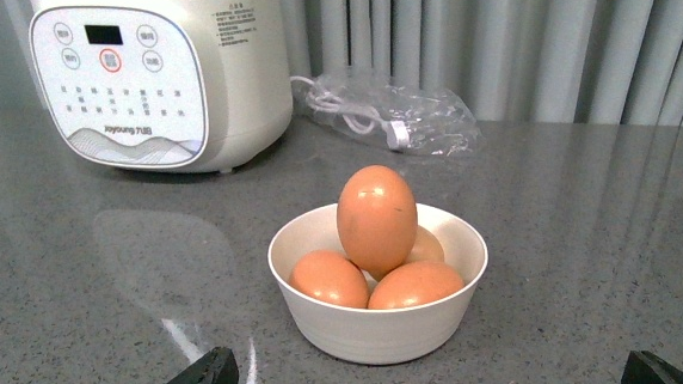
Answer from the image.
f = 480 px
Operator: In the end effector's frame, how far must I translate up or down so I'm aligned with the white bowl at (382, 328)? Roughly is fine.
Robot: down by 7cm
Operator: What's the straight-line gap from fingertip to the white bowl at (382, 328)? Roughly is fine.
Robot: around 12cm
